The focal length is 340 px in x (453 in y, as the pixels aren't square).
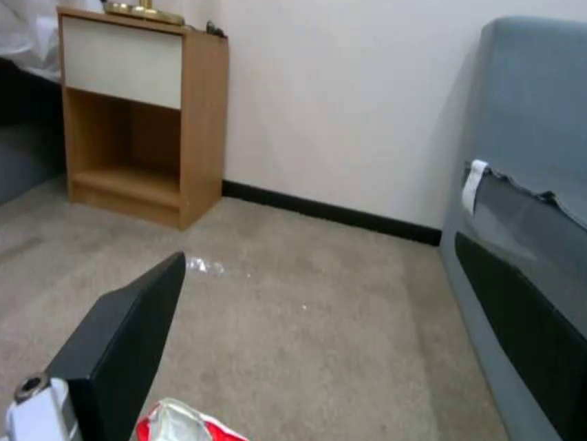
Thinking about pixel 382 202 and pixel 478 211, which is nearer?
pixel 478 211

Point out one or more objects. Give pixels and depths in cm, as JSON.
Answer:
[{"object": "packet", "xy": [191, 438], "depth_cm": 45.9}]

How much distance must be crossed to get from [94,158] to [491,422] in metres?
1.24

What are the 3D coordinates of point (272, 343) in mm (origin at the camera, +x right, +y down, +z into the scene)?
(-43, 186, 692)

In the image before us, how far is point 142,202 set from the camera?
1.05 metres

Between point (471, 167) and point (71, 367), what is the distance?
3.048 ft

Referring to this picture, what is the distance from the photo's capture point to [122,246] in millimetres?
919

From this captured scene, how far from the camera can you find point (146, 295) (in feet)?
0.31

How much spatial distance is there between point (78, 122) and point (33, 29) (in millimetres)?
241

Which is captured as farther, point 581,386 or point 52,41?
point 52,41

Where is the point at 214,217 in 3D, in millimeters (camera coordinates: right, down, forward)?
(-269, -8, 1158)

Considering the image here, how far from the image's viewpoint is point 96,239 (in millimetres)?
926

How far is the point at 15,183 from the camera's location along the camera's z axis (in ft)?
3.42

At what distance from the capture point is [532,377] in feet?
0.30

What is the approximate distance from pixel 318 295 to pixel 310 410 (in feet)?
1.01

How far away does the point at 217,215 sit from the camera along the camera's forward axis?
3.848 ft

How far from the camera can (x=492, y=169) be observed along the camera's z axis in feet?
2.37

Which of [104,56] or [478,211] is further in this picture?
[104,56]
